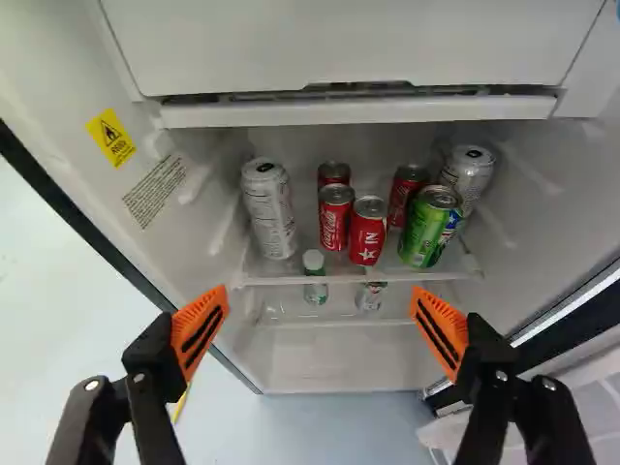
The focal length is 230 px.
Input: Depth-wise, which is further back, the spot at x=328, y=411 or the spot at x=196, y=270?
Output: the spot at x=328, y=411
Input: Is the spot at x=326, y=444 more remote from the camera than the spot at x=72, y=417?
Output: yes
Input: So how far away from us is the spot at x=224, y=74 in this picture? Measure in inches.
Output: 6.6 in
Input: The spot at x=300, y=103 closer than 10 in to the lens?
Output: yes
